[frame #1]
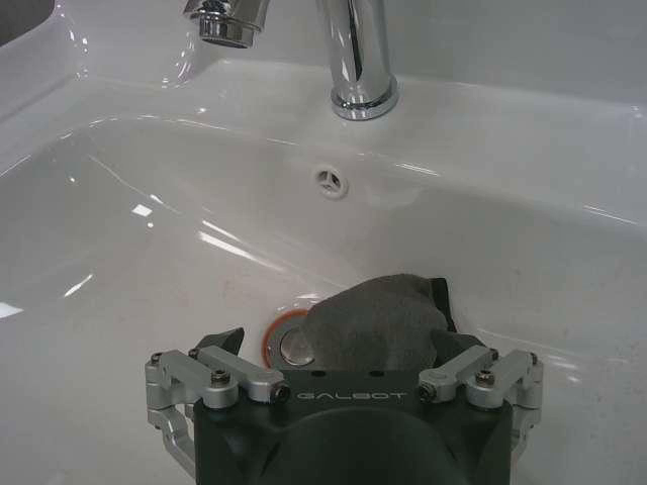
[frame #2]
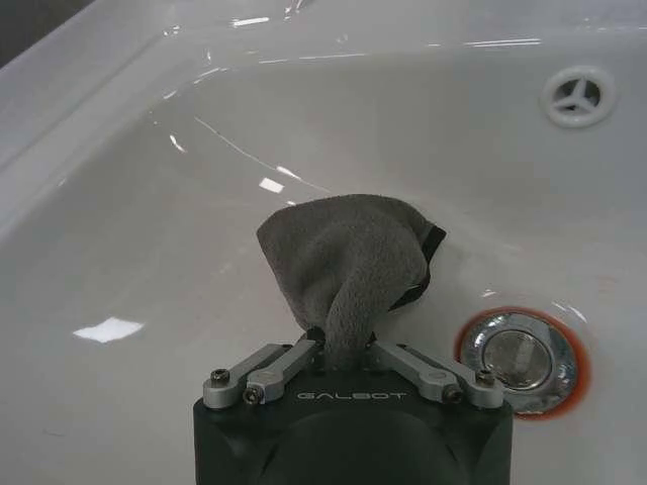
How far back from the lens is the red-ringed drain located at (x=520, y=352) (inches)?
8.6
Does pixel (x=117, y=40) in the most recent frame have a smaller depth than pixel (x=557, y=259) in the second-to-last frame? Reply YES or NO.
NO
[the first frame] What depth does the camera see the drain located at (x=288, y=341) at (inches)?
12.9
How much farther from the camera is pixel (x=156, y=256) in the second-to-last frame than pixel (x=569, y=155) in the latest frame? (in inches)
7.9
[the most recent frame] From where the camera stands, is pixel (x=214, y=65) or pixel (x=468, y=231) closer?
pixel (x=468, y=231)
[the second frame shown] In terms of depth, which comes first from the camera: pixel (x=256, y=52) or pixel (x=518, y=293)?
pixel (x=518, y=293)
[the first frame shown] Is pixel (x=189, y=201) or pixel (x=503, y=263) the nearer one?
pixel (x=503, y=263)
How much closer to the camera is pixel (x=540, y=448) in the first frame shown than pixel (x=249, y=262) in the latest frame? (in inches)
2.9
